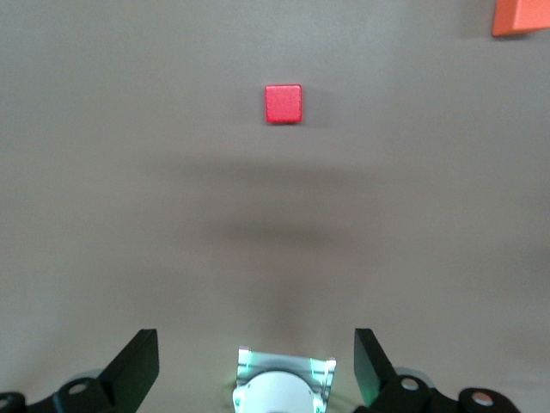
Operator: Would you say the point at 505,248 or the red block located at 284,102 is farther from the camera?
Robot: The point at 505,248.
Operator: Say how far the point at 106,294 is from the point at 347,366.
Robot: 49.4 cm.
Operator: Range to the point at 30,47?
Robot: 48.2 cm.
